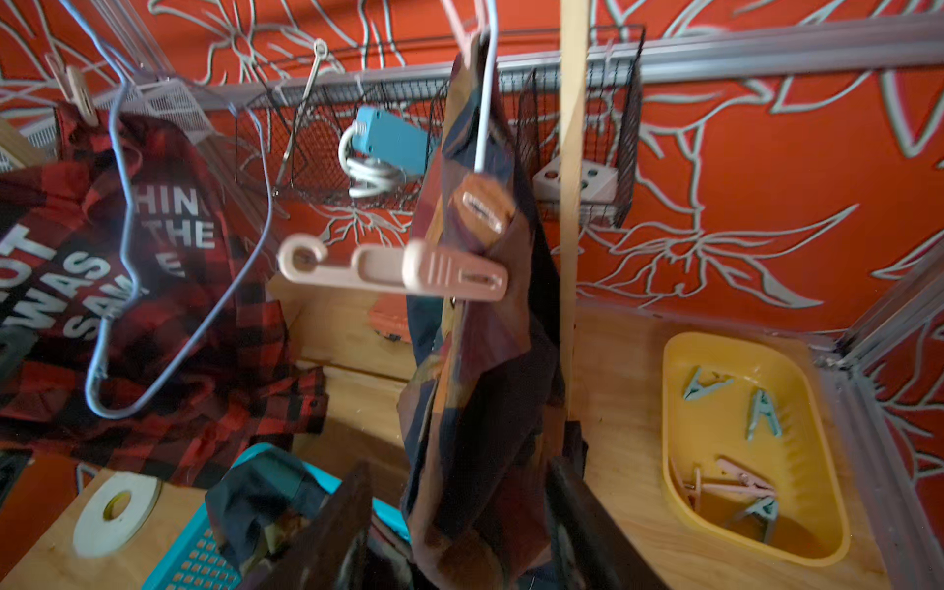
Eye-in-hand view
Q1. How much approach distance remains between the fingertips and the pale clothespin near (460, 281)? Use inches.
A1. about 1.2 inches

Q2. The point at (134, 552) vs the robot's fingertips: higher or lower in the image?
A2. lower

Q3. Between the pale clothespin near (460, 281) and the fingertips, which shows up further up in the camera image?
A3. the pale clothespin near (460, 281)

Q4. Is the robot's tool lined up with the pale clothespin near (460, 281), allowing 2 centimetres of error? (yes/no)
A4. no

